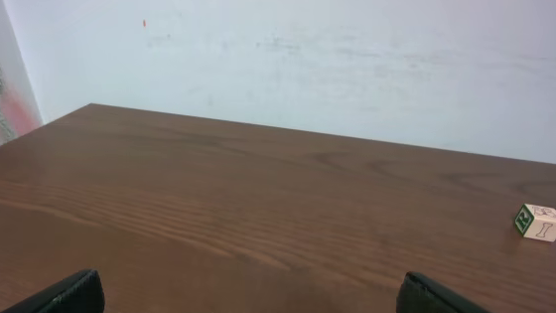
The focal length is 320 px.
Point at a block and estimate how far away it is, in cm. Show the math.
Position in the image: (537, 221)
Edges: (536, 239), (541, 206)
Size in the image = sqrt((541 - 536)^2 + (239 - 206)^2) = 33 px
Actual size ≈ 3.8 cm
Distance = focal length * actual size / size in the image = 320 * 3.8 / 33 = 36.8 cm
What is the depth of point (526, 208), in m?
0.377
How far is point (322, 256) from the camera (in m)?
0.341
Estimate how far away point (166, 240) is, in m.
0.360
